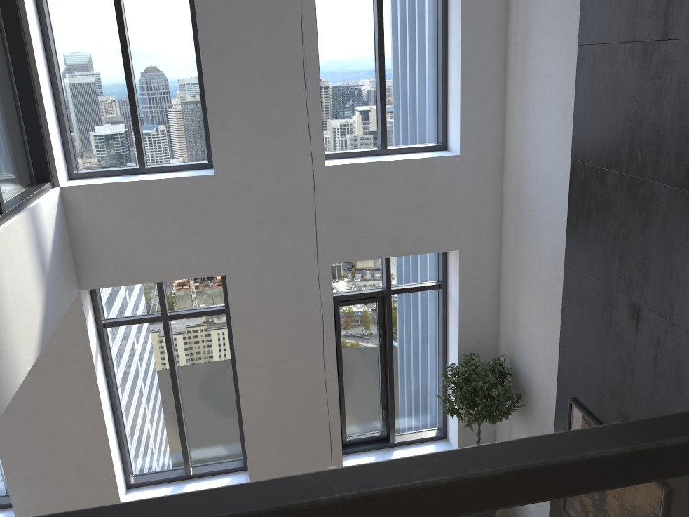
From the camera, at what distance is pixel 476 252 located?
20.5 feet

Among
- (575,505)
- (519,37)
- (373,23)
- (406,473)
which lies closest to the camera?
(406,473)

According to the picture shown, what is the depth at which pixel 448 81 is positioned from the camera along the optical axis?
19.7ft

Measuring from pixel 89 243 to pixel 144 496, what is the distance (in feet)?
9.30

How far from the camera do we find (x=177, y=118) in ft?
19.0

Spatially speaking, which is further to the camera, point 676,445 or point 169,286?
point 169,286

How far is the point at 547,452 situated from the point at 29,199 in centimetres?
477

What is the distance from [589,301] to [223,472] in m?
4.48

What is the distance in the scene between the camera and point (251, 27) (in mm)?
5244

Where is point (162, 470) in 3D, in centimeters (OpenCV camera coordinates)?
(-199, 232, 681)

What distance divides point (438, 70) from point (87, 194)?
137 inches

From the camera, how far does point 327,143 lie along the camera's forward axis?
20.1ft

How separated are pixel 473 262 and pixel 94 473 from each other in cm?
432

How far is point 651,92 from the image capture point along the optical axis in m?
3.36

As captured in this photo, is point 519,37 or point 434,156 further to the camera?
point 434,156

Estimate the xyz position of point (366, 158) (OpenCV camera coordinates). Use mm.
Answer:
(210, -968, 6005)

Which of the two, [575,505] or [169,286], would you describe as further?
[169,286]

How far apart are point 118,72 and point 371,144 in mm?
2436

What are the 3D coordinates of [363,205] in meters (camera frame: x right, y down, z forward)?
(0.18, -0.50, 5.88)

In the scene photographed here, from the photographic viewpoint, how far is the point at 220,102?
212 inches

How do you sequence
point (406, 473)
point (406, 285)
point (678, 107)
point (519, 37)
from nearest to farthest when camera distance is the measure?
1. point (406, 473)
2. point (678, 107)
3. point (519, 37)
4. point (406, 285)

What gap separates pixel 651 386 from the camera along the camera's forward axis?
3618mm

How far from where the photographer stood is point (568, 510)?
698 millimetres
